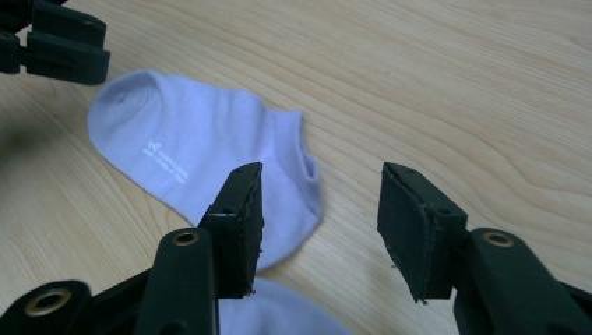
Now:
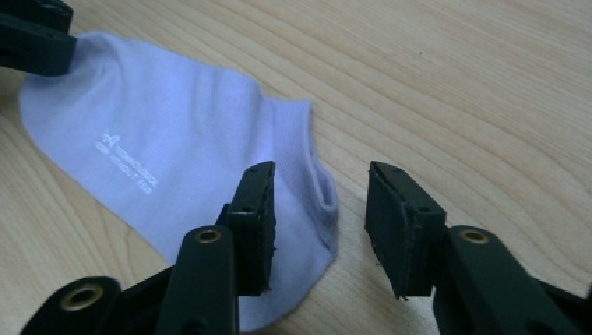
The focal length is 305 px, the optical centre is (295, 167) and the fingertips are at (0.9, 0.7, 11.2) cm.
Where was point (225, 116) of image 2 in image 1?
[238, 123]
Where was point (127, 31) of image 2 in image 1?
[164, 68]
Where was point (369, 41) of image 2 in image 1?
[348, 65]
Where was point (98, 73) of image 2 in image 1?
[143, 99]
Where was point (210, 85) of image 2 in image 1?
[227, 103]
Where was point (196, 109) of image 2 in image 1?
[216, 121]
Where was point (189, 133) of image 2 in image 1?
[211, 138]
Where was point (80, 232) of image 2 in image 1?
[132, 214]
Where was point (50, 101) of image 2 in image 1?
[110, 121]
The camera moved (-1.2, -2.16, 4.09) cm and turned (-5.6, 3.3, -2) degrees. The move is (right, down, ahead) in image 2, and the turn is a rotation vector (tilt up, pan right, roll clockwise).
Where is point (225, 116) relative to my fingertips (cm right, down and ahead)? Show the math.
In image 1: (238, 123)
Lens distortion: small
Without the rotation = (238, 123) rotated by (5.6, -3.3, 2) degrees = (220, 89)
Shift in y = 89 − 116 = -27 px
Pixels from centre = 89 − 167 = -78 px
Depth = (focal length × move down − pixels from centre × move ahead) ÷ shift = (305 × (-2.16) − (-78) × 4.09) ÷ (-27) = (-658.8 − (-319.02)) ÷ (-27) = -339.78 ÷ (-27) = 12.6 cm
Right of the camera = (x − centre x) × depth ÷ focal length = (225 − 295) × 12.6 ÷ 305 = -2.9 cm
Down from the camera = (y − centre y) × depth ÷ focal length = (116 − 167) × 12.6 ÷ 305 = -2.1 cm
Offset = (right, down, depth) − fingertips = (-2.9, -2.1, 12.6) − (0.9, 0.7, 11.2) = (-3.8, -2.8, 1.4) cm
If I closed now, would that point be between the fingertips? no
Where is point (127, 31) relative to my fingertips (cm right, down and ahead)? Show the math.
In image 1: (164, 68)
Lens distortion: small
Without the rotation = (164, 68) rotated by (5.6, -3.3, 2) degrees = (141, 25)
Shift in x = 141 − 127 = 14 px
Pixels from centre = 141 − 295 = -154 px
Depth = (focal length × move right − pixels from centre × move ahead) ÷ shift = (305 × (-1.2) − (-154) × 4.09) ÷ 14 = (-366 − (-629.86)) ÷ 14 = 263.86 ÷ 14 = 18.8 cm
Right of the camera = (x − centre x) × depth ÷ focal length = (127 − 295) × 18.8 ÷ 305 = -10.4 cm
Down from the camera = (y − centre y) × depth ÷ focal length = (31 − 167) × 18.8 ÷ 305 = -8.4 cm
Offset = (right, down, depth) − fingertips = (-10.4, -8.4, 18.8) − (0.9, 0.7, 11.2) = (-11.3, -9.1, 7.6) cm
If I closed now, would that point be between the fingertips? no
